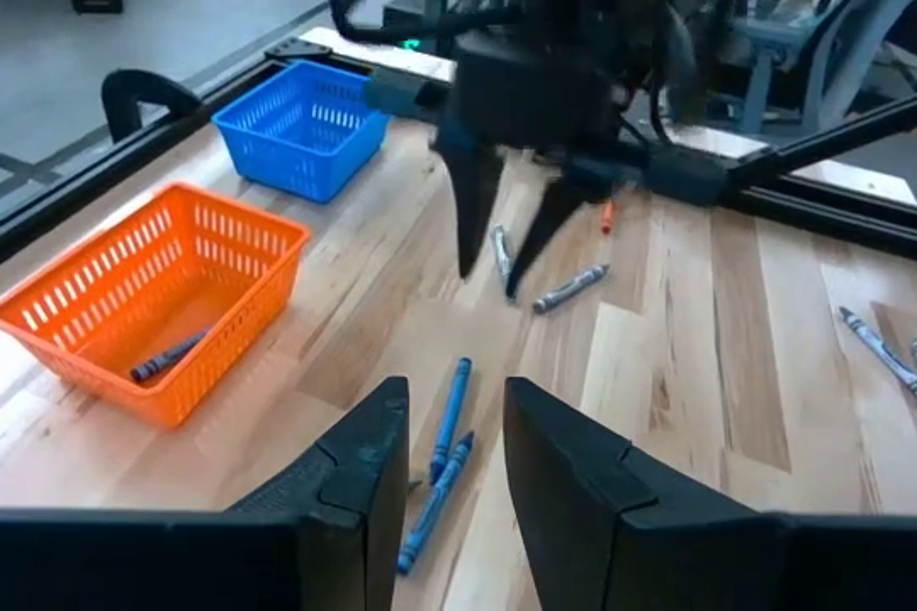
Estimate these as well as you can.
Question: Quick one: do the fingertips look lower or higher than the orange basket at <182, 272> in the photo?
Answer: Lower

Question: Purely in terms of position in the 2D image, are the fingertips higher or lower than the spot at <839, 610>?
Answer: Higher

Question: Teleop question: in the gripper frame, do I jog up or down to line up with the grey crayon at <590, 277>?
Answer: down

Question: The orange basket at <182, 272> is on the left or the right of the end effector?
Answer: left

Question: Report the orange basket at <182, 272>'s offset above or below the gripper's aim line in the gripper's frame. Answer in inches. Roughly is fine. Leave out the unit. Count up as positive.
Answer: -2

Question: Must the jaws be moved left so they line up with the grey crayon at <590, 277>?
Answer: No

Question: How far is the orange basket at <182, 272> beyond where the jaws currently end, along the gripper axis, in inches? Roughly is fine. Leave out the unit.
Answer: 11

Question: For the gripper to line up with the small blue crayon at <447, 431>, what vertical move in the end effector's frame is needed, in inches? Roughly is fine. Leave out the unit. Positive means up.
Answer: -5

